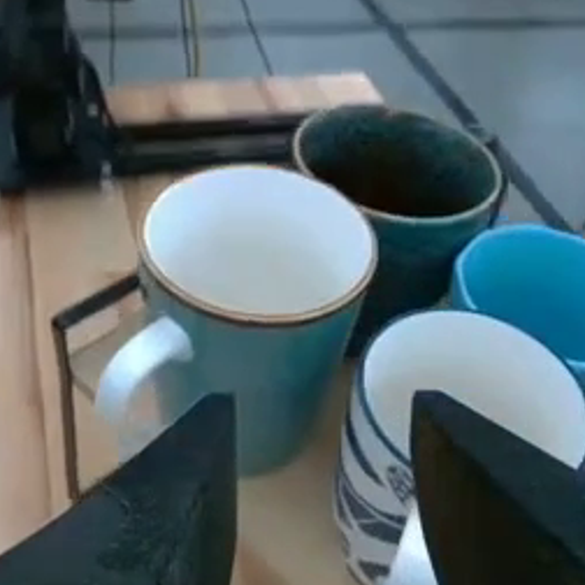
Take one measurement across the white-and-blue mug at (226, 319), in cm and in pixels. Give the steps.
Real size ~ 8.2 cm
Endpoints: (144, 297), (343, 352)
Size in pixels = sqrt((343 - 144)**2 + (352 - 297)**2) = 206 px
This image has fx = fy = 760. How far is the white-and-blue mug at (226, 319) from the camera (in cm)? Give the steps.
Distance = focal length * real size / size in pixels = 760 * 8.2 / 206 = 30.3 cm
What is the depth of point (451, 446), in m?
0.088
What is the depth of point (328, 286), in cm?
28.8
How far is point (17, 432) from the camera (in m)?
0.532
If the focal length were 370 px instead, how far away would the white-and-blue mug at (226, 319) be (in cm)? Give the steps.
Distance = focal length * real size / size in pixels = 370 * 8.2 / 206 = 14.7 cm
